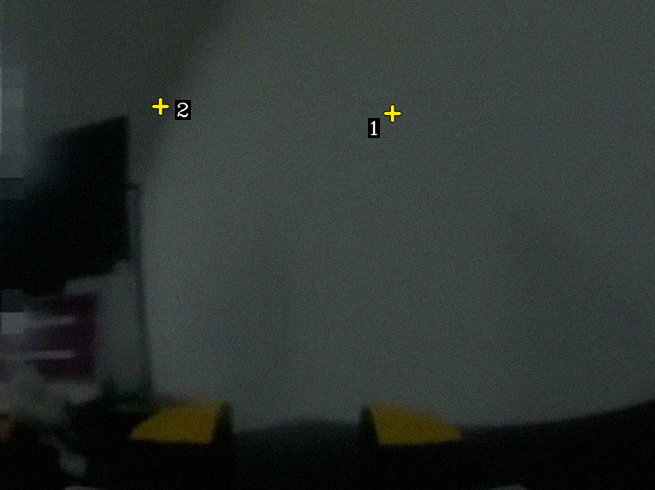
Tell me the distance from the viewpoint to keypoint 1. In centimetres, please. Maybe 64.7cm.
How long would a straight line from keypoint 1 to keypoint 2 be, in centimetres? approx 174.3cm
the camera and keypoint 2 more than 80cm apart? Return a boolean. True
